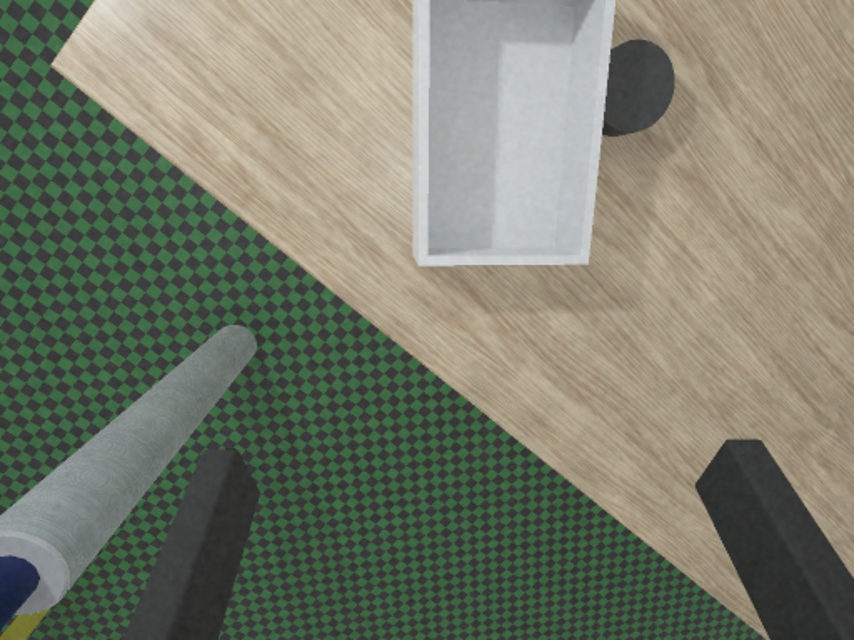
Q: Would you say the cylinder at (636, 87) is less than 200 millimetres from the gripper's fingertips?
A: no
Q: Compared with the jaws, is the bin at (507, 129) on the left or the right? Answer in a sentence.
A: For alignment with the bin at (507, 129), the direction of travel is right.
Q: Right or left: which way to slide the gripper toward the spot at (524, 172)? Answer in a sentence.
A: Measured against the claw, the spot at (524, 172) lies right.
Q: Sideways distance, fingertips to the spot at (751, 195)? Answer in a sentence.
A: The side offset from the fingertips to the spot at (751, 195) works out to 269 millimetres right.
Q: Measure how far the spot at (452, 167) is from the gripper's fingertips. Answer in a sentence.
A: The spot at (452, 167) lies roughly 294 millimetres from the fingertips.
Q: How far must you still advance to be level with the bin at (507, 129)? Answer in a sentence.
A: Ignoring sideways offset, the bin at (507, 129) is ahead of the fingertips along the gripper's axis by 306 millimetres.
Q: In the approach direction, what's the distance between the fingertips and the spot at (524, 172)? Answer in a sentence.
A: Projected onto the approach axis, the distance from the fingertips to the spot at (524, 172) comes to 293 millimetres.
